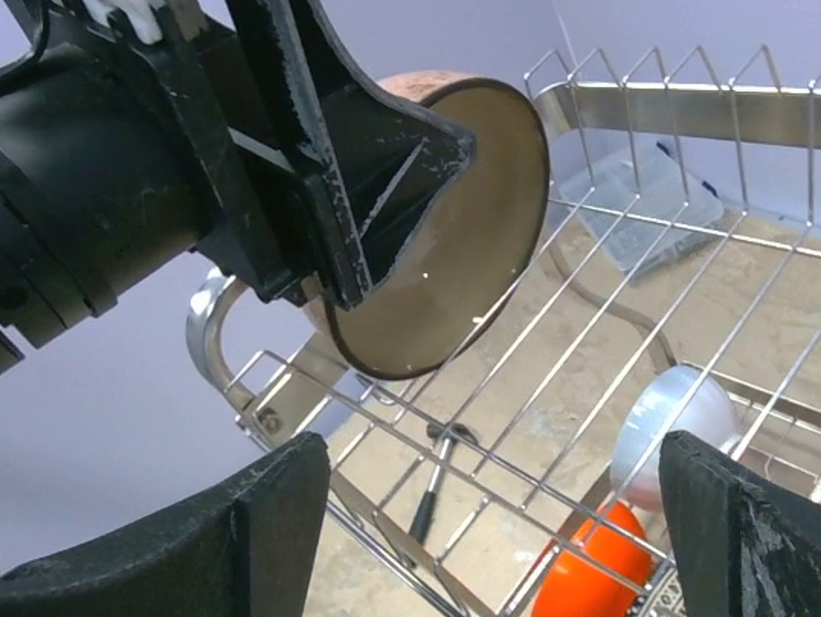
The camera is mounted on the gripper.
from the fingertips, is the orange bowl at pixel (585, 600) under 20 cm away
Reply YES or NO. NO
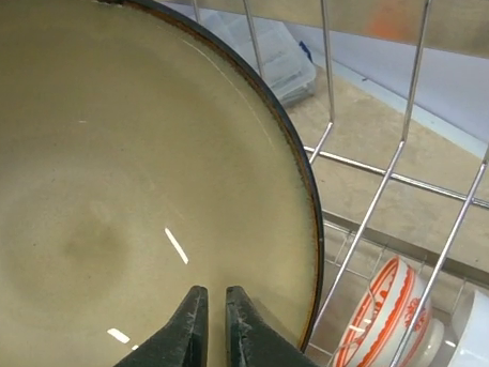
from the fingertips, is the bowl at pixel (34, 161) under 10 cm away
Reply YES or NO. YES
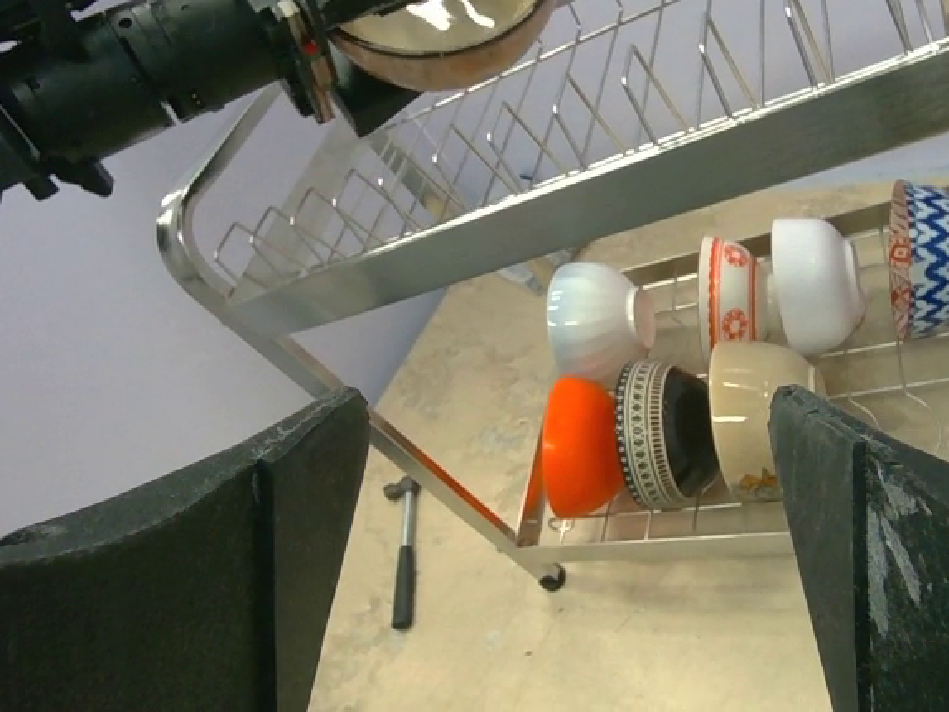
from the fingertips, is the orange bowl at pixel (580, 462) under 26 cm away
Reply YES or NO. NO
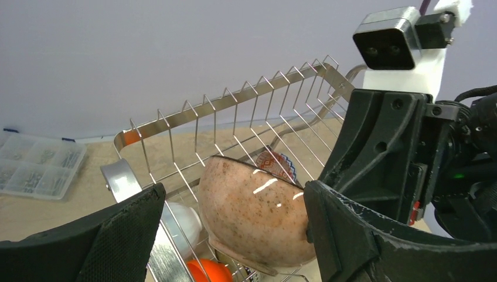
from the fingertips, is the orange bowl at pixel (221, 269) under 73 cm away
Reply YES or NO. YES
